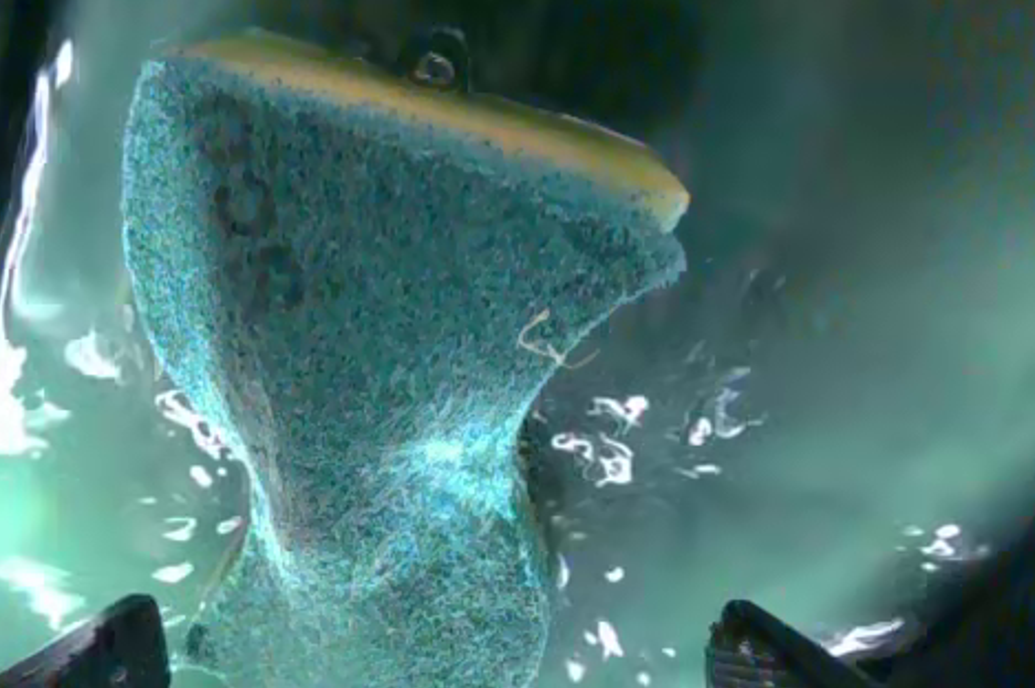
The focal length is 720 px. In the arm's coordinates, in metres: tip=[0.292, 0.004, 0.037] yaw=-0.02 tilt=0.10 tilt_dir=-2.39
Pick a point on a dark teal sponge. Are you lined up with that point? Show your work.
Dark teal sponge: at (356, 243)
Where the gripper would land: (440, 542)
Error right in the picture ~ -0.011 m
Error up in the picture ~ 0.049 m
Picture right, in the arm's axes = (cos(yaw), sin(yaw)) = (cos(-0.02), sin(-0.02)) = (1.000, -0.020)
Picture up, in the arm's axes = (-sin(yaw), cos(yaw)) = (0.020, 1.000)
Move = error right * picture right + error up * picture up = -0.011 * (1.000, -0.020) + 0.049 * (0.020, 1.000) = (-0.010, 0.049) m
Target = tip + move = (0.292, 0.004) + (-0.010, 0.049) = (0.282, 0.053) m
Distance to move = sqrt((-0.010)**2 + 0.049**2) = 0.050 m
Lined up (within 0.02 m)? 0.050 >= 0.02, so no
